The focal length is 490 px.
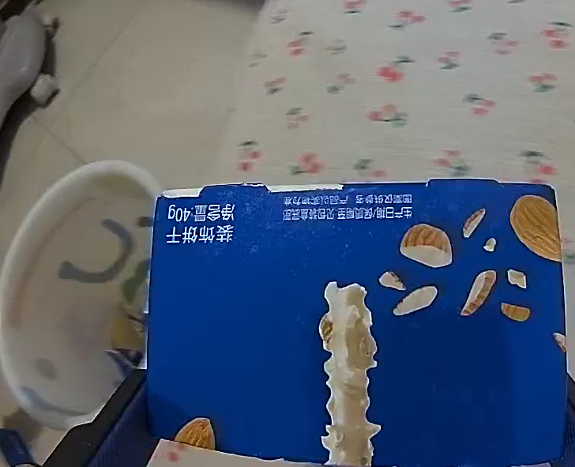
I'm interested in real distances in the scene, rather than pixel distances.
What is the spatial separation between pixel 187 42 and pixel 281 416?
0.874 meters

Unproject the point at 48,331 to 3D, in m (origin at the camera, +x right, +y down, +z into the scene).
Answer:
(-0.202, 0.080, 0.368)

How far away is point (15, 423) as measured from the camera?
2.387ft

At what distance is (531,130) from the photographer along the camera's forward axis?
193 millimetres

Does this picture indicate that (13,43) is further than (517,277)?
Yes

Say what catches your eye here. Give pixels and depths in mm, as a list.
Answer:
- blue biscuit box (358,318): 92 mm
- flower-print tabletop (505,79): 207 mm

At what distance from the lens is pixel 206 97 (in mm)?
768

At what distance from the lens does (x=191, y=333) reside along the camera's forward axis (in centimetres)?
10.2

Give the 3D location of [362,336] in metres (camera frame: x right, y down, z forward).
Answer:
(0.014, 0.020, 0.091)

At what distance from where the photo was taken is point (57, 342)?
1.217 feet

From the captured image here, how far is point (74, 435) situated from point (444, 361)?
7.4 cm

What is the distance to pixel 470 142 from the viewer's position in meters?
0.204

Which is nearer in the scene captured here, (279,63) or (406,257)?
(406,257)

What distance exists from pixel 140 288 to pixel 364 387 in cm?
41.3

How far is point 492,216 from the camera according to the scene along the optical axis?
0.090 metres

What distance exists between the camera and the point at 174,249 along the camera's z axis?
108mm

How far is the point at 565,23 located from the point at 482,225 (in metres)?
0.184

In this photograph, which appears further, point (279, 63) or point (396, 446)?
point (279, 63)
